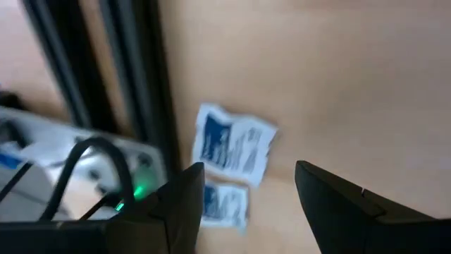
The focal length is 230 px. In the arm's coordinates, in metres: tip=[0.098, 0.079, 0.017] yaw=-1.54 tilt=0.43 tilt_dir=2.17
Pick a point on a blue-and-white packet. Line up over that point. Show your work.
Blue-and-white packet: at (234, 136)
Going straight down, the gripper lands at: (261, 141)
Error right in the image ≈ -0.016 m
Error up in the image ≈ 0.000 m
Image right, in the arm's axes = (cos(yaw), sin(yaw)) = (cos(-1.54), sin(-1.54)) = (0.031, -1.000)
Image up, in the arm's axes = (-sin(yaw), cos(yaw)) = (1.000, 0.031)
Move = error right × image right + error up × image up = -0.016 × (0.031, -1.000) + 0.000 × (1.000, 0.031) = (0.000, 0.016) m
Goal = tip + move = (0.098, 0.079) + (0.000, 0.016) = (0.098, 0.095) m
Distance to move = √(0.000² + 0.016²) = 0.016 m
Lined up to begin with (within 0.02 m)? 0.016 < 0.02, so yes
